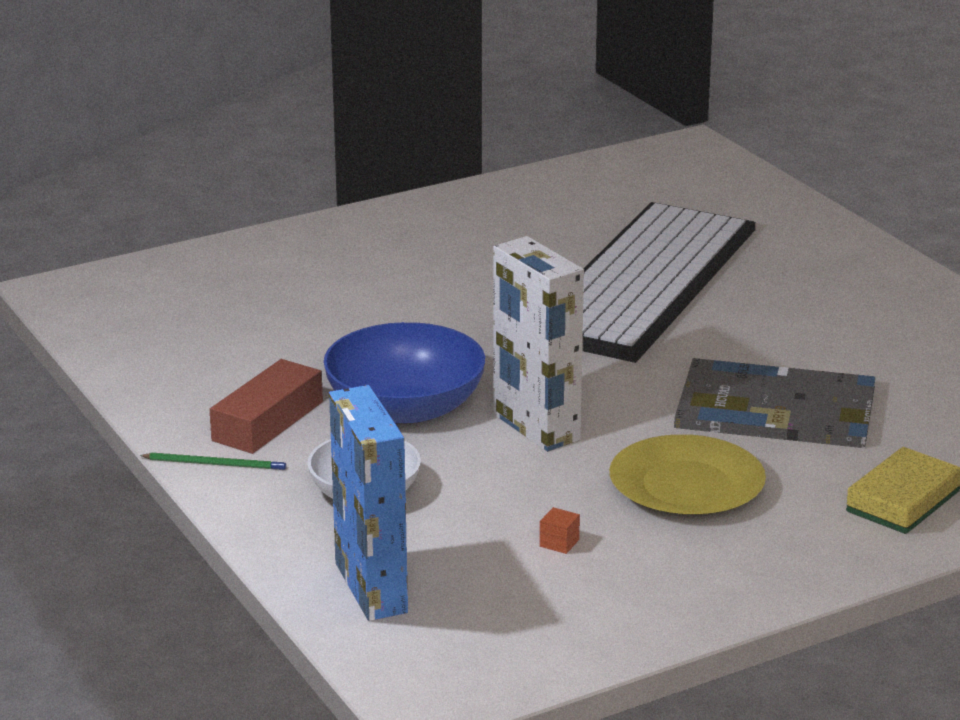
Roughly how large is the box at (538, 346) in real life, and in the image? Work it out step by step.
Physical size ≈ 19.6 cm
Edges: (538, 243), (538, 445)
Apparent size = 445 - 243 = 202 px
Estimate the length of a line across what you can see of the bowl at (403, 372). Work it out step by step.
Physical size ≈ 15.9 cm
Edges: (326, 372), (482, 372)
Apparent size = 482 - 326 = 156 px
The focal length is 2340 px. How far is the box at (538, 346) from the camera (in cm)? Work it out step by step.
Distance from the camera = focal length × physical size / apparent size = 2340 × 19.6 / 202 = 227.0 cm
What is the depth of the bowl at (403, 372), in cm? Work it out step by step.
Distance from the camera = focal length × physical size / apparent size = 2340 × 15.9 / 156 = 238.5 cm
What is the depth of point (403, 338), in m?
2.375
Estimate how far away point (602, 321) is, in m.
2.451
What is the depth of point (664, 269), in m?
2.568
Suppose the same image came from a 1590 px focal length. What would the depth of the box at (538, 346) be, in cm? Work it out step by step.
Distance from the camera = focal length × physical size / apparent size = 1590 × 19.6 / 202 = 154.3 cm
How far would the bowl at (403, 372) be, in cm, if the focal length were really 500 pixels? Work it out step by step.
Distance from the camera = focal length × physical size / apparent size = 500 × 15.9 / 156 = 51.0 cm
